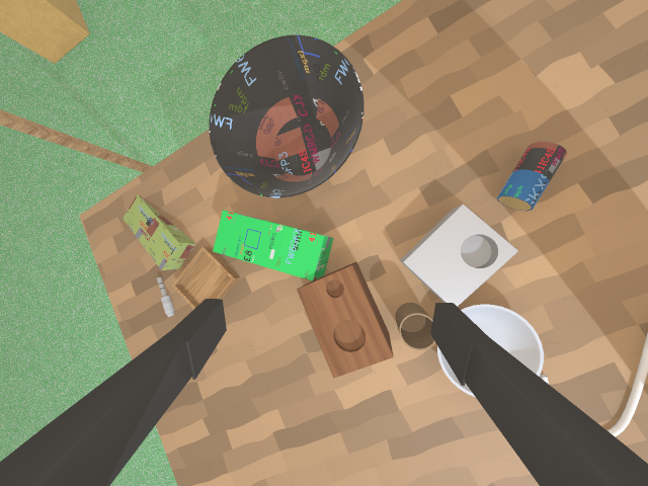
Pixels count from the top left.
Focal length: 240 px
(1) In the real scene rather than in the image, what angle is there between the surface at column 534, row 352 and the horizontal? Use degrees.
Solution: around 62 deg
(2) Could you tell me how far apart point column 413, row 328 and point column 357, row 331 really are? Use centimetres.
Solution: around 8.5 centimetres
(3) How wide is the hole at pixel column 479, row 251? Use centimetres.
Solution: around 3.4 centimetres
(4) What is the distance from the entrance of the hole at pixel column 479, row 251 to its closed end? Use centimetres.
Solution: around 1.4 centimetres
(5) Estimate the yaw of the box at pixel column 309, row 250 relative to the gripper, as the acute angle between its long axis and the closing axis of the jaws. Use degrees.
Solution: around 14 deg
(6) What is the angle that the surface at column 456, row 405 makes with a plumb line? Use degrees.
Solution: around 90 deg
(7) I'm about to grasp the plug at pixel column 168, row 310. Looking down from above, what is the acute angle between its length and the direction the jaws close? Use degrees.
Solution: around 67 deg
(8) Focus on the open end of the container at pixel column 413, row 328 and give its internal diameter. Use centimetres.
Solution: around 3.3 centimetres
